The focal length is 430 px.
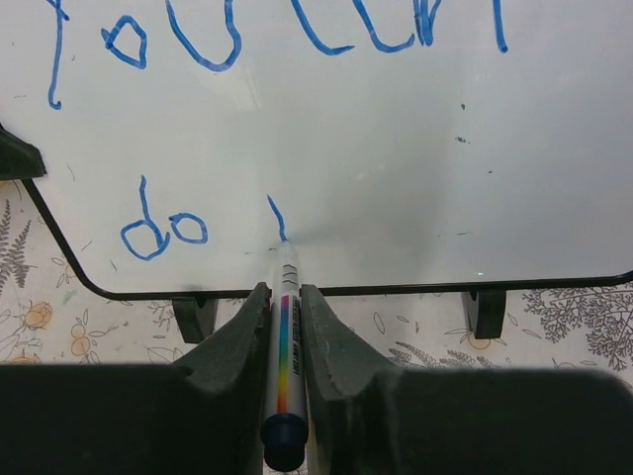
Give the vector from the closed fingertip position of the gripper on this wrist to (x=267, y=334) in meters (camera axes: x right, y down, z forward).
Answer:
(-0.002, 0.005, -0.041)

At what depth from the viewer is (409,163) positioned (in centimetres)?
19.0

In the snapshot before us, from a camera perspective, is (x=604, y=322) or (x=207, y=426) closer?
(x=207, y=426)

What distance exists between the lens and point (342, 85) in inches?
6.74

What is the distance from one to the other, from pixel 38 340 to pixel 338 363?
0.863ft

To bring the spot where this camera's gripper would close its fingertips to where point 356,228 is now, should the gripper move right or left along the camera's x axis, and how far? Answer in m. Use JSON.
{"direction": "right", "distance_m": 0.029}

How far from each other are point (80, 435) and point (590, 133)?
20.2 centimetres

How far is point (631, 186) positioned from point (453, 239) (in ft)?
0.25

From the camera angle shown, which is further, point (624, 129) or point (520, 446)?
point (624, 129)

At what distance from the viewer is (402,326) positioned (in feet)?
0.81

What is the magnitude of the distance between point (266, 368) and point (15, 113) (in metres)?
0.18

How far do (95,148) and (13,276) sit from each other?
0.496 feet

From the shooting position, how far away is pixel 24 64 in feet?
0.57

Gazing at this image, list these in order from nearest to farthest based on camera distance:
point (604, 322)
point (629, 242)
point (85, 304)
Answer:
1. point (629, 242)
2. point (604, 322)
3. point (85, 304)

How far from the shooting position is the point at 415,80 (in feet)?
0.55

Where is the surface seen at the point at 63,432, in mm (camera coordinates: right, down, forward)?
(-18, 14, 29)

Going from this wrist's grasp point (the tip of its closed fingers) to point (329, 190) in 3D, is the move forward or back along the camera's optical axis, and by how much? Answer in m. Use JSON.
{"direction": "forward", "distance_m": 0.050}

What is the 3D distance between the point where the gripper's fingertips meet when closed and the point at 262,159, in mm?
71

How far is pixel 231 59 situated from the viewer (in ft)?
0.55

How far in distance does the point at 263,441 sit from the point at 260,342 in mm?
20

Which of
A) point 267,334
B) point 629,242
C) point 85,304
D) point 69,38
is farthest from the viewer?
point 85,304

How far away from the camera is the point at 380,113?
0.18 m

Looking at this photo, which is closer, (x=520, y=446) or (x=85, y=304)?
(x=520, y=446)

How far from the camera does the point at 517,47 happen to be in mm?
159

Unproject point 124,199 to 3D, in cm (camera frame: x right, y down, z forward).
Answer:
(-9.7, -1.9, 20.9)

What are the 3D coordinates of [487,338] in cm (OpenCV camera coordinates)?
(8.9, 5.3, 22.9)

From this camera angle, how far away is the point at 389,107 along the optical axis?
176 millimetres
